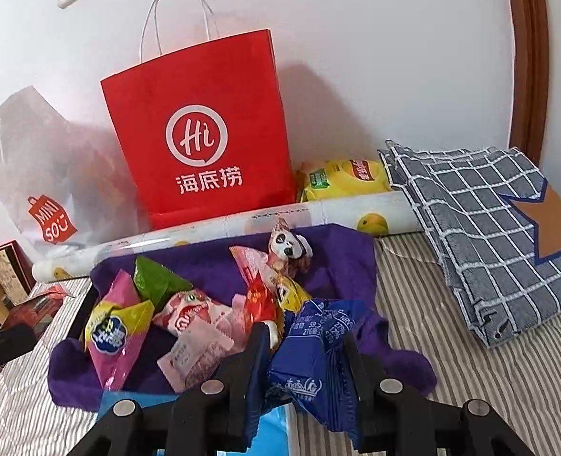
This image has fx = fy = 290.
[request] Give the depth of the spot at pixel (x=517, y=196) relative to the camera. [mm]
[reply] 324 millimeters.
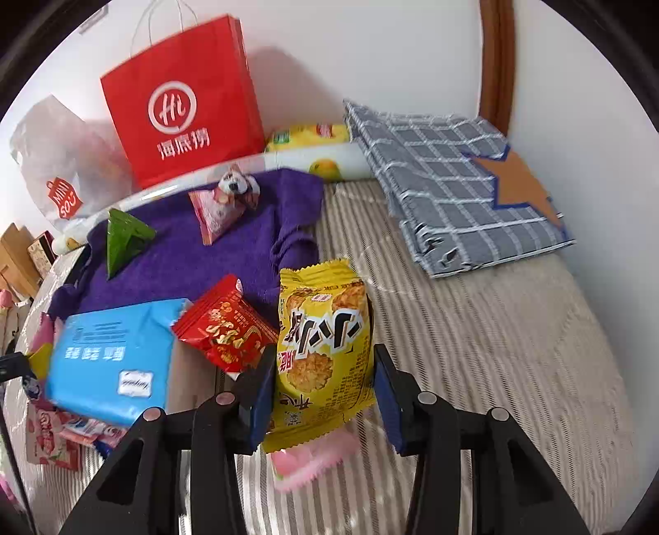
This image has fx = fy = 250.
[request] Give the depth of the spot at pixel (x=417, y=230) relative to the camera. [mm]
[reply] 207 millimeters.
